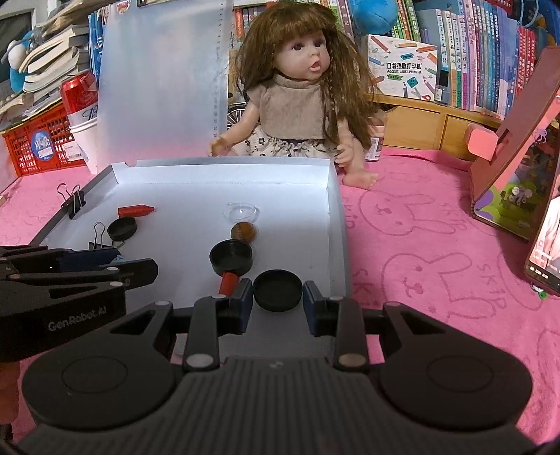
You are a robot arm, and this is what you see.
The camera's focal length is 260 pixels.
* **camera depth of the spot at 327,170:** 28.2 cm
* **the spot at 160,209 distance from the spot at 113,101:** 22.6 cm
* **sensor-to-spot at 113,101 distance:** 32.0 cm
* **depth reading for the spot at 160,209:** 26.5 cm
